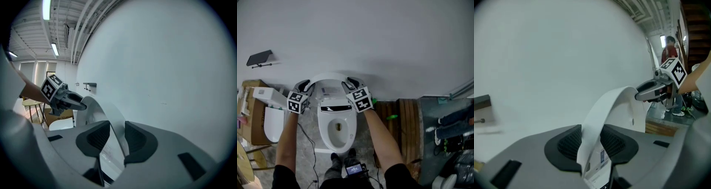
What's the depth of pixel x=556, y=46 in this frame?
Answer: approx. 21.4 cm
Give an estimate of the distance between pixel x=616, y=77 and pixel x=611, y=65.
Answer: approx. 9.3 cm
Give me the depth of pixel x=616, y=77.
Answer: approx. 42.5 cm
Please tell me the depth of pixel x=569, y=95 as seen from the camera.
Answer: approx. 26.9 cm
